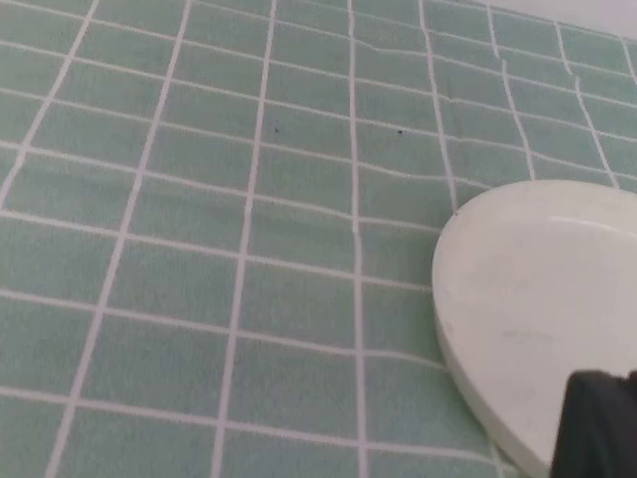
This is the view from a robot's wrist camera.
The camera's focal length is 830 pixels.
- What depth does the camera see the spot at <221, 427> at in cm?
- 30.6 cm
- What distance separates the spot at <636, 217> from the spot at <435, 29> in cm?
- 22.0 cm
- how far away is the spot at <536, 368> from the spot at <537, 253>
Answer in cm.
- 8.2 cm
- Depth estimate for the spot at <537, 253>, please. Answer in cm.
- 42.2 cm
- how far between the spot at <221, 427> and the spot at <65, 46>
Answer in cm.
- 26.6 cm
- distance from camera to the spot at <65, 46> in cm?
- 47.2 cm
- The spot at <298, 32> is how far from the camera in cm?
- 54.8 cm
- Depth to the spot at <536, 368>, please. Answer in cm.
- 35.9 cm
